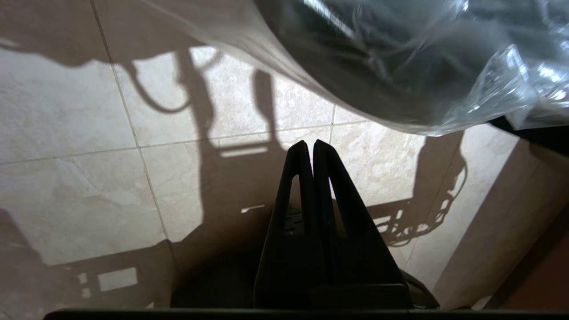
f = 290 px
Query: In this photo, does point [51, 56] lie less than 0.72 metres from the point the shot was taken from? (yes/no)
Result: Yes.
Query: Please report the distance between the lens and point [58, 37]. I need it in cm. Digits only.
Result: 32.5
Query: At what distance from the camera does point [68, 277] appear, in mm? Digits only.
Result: 526
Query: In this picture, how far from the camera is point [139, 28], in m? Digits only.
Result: 0.340
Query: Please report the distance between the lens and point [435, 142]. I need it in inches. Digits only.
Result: 22.9
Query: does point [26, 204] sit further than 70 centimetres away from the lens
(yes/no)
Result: No.
